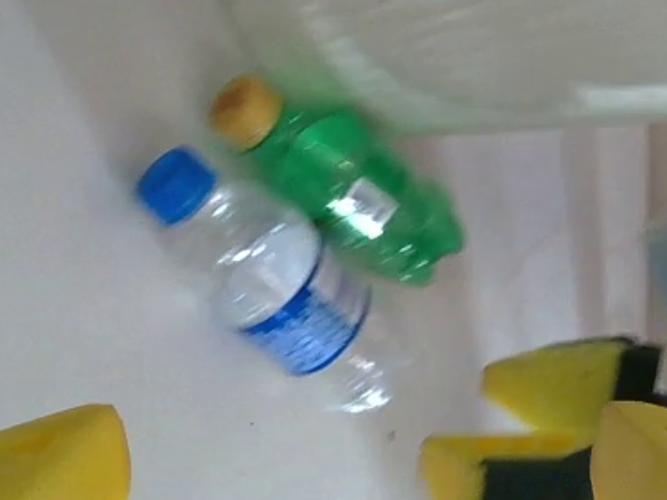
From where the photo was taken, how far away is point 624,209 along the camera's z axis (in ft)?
2.336

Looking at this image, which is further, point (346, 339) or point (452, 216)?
point (452, 216)

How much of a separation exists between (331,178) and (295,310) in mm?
62

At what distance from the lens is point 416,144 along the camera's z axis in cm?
45.7

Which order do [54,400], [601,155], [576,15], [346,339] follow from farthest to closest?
[601,155]
[346,339]
[54,400]
[576,15]

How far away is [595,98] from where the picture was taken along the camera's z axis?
10.67 inches

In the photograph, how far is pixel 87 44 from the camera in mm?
292

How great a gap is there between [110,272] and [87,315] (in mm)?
20

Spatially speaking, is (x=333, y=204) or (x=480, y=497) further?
(x=333, y=204)

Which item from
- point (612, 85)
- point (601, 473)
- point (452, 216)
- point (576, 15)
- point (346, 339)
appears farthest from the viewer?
point (452, 216)

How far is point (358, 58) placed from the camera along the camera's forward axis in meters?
0.313

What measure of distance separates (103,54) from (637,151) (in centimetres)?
61.6

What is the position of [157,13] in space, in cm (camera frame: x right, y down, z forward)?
(-8.1, -10.8, 31.6)

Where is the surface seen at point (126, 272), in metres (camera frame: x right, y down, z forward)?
(-0.089, 0.009, 0.307)

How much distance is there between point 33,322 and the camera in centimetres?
27.8

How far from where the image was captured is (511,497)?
220 millimetres

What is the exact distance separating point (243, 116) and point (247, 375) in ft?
0.425

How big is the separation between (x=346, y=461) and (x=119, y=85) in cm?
23.8

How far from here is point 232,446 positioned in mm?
350

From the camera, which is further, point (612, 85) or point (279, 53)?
point (279, 53)

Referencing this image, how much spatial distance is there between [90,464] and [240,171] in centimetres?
27.0

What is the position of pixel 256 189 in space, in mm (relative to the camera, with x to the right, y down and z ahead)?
(-33, -26, 304)

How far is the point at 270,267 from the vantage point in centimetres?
29.6
